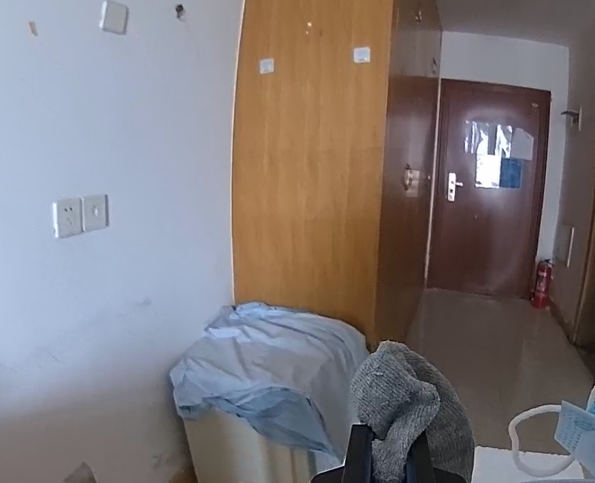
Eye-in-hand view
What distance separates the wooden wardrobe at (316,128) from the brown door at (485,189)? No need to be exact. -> about 2.6 m
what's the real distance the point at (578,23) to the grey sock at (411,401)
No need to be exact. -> about 3.6 m
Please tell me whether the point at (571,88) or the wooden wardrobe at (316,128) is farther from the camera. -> the point at (571,88)
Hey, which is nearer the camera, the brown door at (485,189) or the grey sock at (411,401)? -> the grey sock
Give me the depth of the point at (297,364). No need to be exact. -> about 1.2 m
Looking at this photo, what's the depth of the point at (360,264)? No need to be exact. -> about 1.5 m
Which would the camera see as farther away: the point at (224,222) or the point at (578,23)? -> the point at (578,23)
